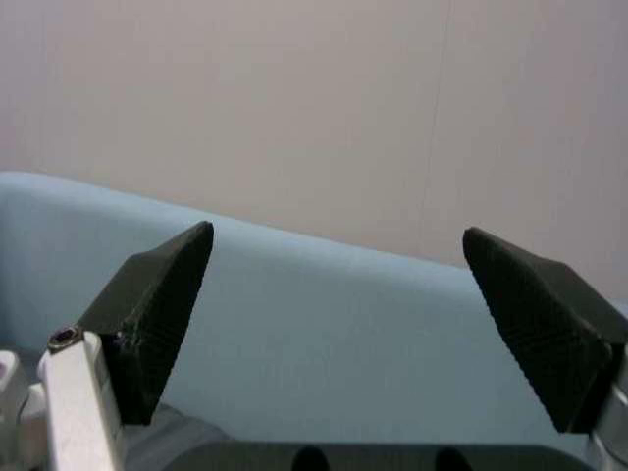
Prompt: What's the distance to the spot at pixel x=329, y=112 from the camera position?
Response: Around 477 mm.

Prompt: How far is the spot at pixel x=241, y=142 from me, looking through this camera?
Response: Around 513 mm.

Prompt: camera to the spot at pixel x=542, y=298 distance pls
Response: Around 85 mm.

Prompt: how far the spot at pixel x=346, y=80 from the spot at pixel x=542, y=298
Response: Around 427 mm.

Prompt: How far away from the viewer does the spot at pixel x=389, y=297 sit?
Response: Around 344 mm.

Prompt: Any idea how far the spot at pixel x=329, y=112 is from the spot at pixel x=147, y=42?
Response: Around 337 mm.

